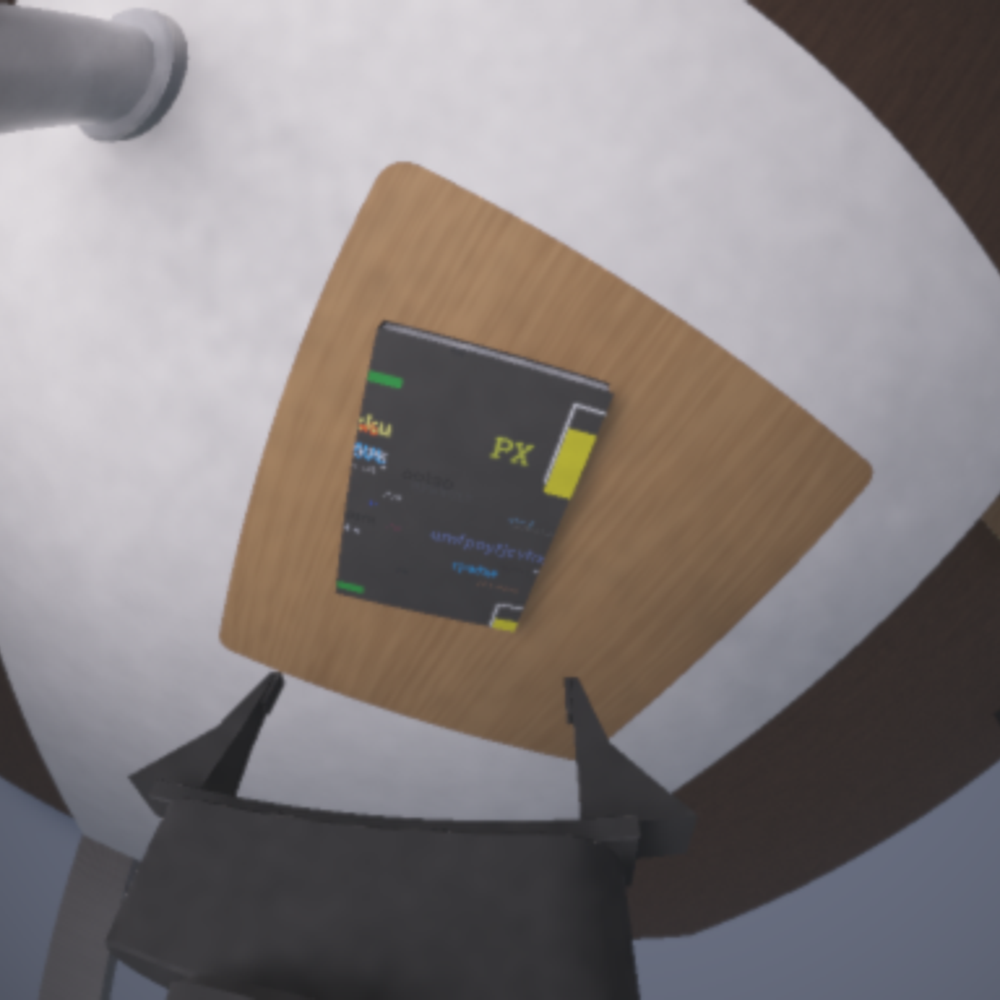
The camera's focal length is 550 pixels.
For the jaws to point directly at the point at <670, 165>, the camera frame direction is up.
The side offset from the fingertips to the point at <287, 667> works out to 22.3 cm to the left.
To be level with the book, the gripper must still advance 22.3 cm.
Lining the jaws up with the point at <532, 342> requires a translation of 3.3 cm to the right and 6.6 cm up.
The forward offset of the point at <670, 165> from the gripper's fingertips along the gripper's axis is 21.3 cm.
